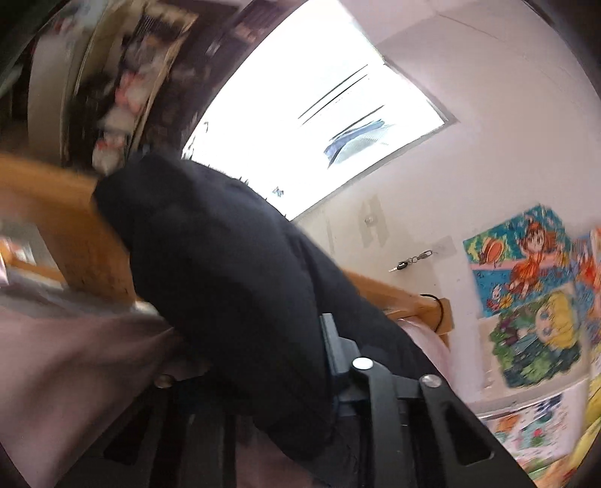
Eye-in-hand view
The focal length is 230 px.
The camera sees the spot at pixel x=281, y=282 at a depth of 79 mm.
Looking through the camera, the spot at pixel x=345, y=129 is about 1049 mm away.
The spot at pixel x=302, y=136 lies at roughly 1234 mm from the camera.
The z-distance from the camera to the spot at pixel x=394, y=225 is 780 mm.
